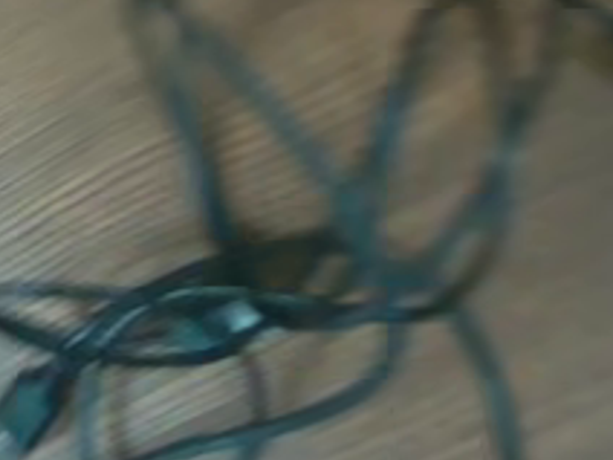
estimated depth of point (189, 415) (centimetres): 24.2
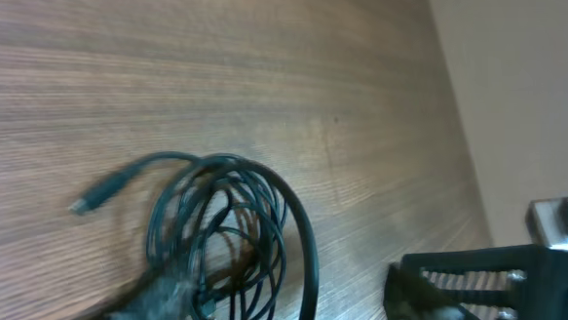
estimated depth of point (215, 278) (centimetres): 21.9
